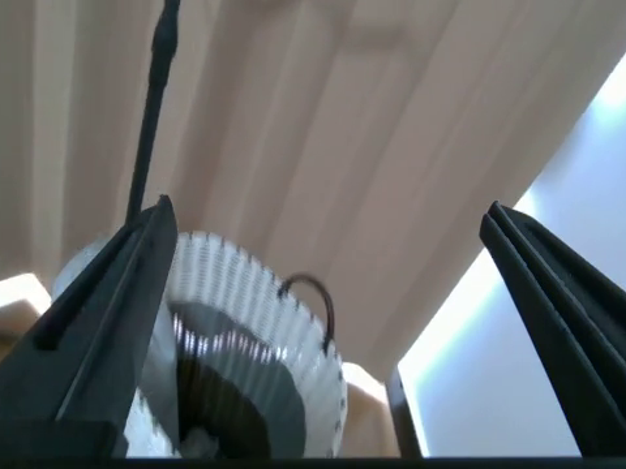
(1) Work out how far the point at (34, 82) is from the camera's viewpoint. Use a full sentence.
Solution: The range from the camera to the point at (34, 82) is 0.769 metres.
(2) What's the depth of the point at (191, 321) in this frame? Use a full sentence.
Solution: The range from the camera to the point at (191, 321) is 0.847 metres.
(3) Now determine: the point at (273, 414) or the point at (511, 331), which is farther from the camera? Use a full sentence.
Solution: Between the point at (273, 414) and the point at (511, 331), the object deeper in the scene is the point at (511, 331).
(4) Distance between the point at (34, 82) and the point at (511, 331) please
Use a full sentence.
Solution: The vector from the point at (34, 82) to the point at (511, 331) has a length of 1.067 metres.
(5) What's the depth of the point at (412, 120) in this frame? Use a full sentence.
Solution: The point at (412, 120) appears at a camera distance of 0.907 metres.
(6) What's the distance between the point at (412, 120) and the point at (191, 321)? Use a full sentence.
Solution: The distance of the point at (412, 120) from the point at (191, 321) is about 0.621 metres.
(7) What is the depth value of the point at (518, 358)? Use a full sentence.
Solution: The photo places the point at (518, 358) at a depth of 0.866 metres.
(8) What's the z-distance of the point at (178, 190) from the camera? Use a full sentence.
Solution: Looking through the camera, the point at (178, 190) is about 0.943 metres away.
